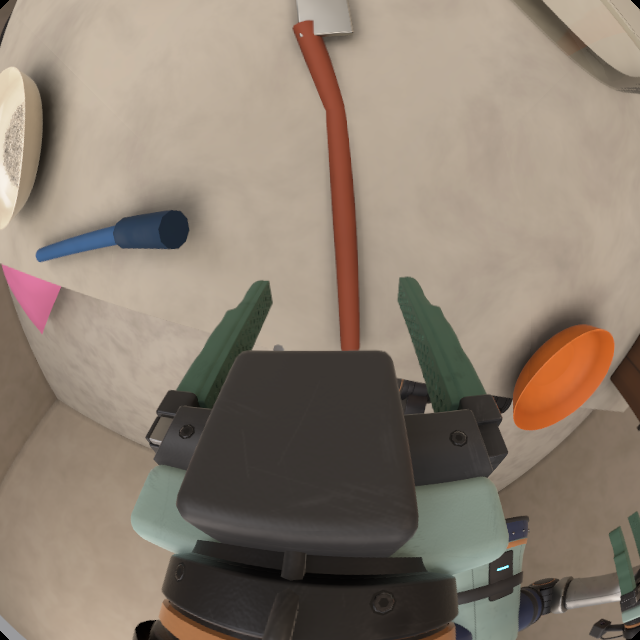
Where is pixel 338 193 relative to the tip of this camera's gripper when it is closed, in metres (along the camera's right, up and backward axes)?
(0.009, 0.102, -0.069)

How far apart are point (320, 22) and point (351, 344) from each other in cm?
35.4

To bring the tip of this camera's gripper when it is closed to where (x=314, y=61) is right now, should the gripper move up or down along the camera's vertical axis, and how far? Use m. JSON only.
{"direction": "up", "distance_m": 0.217}

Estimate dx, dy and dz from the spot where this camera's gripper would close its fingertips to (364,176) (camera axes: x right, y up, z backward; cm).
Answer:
(3.4, 12.1, -6.7)

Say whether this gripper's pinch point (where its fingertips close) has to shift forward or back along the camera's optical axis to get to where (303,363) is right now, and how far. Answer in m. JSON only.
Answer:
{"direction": "back", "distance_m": 0.119}

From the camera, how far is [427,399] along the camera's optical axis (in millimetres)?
638

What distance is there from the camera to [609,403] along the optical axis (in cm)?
40.3

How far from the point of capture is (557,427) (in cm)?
141.2

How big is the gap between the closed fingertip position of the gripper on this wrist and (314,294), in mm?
142

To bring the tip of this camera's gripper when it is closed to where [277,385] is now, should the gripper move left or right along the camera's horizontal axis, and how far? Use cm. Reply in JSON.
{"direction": "left", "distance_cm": 1.6}

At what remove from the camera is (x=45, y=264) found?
0.306 m

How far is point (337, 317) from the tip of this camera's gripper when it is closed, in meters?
0.157

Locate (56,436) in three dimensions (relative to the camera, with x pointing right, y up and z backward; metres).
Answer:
(-2.557, -1.131, -1.526)

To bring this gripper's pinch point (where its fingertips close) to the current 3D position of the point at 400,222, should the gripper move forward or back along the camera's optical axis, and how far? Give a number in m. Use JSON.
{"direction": "forward", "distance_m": 0.088}

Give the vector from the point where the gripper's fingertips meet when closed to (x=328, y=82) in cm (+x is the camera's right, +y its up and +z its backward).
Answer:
(-0.1, 19.9, -1.1)

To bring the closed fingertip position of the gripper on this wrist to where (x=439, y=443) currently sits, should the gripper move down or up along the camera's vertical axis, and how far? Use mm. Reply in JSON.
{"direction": "down", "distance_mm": 47}

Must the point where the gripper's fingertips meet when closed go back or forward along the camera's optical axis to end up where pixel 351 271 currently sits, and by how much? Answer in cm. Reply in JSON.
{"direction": "forward", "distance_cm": 10.6}

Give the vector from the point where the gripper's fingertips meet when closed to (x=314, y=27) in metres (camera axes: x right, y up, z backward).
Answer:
(-0.014, 0.250, 0.026)
